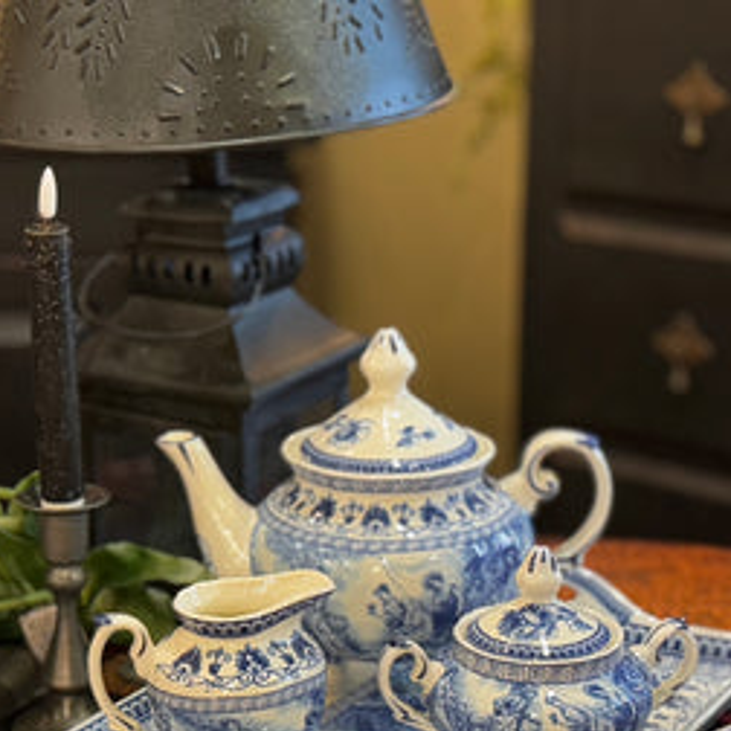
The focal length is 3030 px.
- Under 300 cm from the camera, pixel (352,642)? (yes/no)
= Yes
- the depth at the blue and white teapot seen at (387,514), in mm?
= 1501
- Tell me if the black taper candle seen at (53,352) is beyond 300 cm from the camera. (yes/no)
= No
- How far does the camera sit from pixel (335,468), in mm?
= 1502
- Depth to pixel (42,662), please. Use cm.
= 158.4
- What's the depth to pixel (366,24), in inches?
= 58.0
